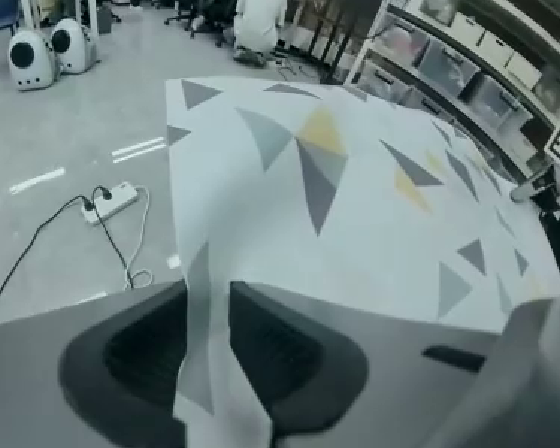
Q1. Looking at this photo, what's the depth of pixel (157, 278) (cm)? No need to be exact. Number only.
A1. 70

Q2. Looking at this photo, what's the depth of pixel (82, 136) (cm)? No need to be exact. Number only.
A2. 79

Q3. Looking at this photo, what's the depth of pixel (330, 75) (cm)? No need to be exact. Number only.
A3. 140

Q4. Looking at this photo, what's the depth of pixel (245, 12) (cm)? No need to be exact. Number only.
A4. 143

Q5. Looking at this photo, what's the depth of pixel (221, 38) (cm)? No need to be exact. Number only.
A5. 204

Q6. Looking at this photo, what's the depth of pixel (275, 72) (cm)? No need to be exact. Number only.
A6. 195

